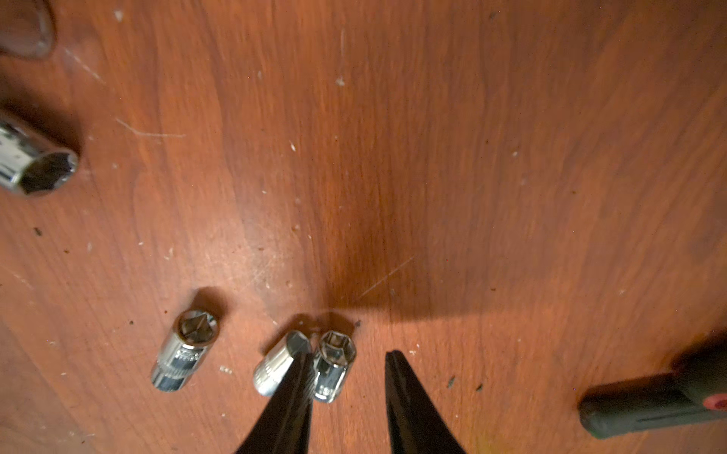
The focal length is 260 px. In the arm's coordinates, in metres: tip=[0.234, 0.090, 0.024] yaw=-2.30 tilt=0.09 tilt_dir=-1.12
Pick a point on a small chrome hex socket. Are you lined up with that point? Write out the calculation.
Small chrome hex socket: at (334, 365)
Going straight down, the gripper lands at: (355, 351)
Offset right in the picture ≈ -0.009 m
Offset up in the picture ≈ -0.001 m
Picture right, in the arm's axes = (cos(yaw), sin(yaw)) = (cos(-2.30), sin(-2.30)) = (-0.666, -0.746)
Picture up, in the arm's axes = (-sin(yaw), cos(yaw)) = (0.746, -0.666)
Move = offset right * picture right + offset up * picture up = -0.009 * (-0.666, -0.746) + (-0.001) * (0.746, -0.666) = (0.005, 0.007) m
Target = tip + move = (0.234, 0.090) + (0.005, 0.007) = (0.239, 0.097) m
Distance to move = sqrt(0.005^2 + 0.007^2) = 0.009 m
Lined up (within 0.02 m)? 0.009 < 0.02, so yes
